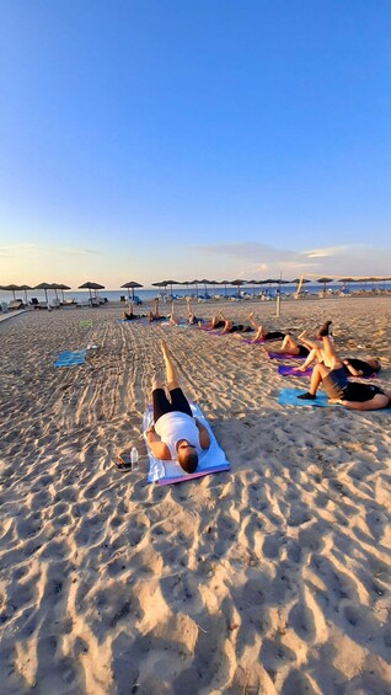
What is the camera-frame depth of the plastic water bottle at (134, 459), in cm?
369.5
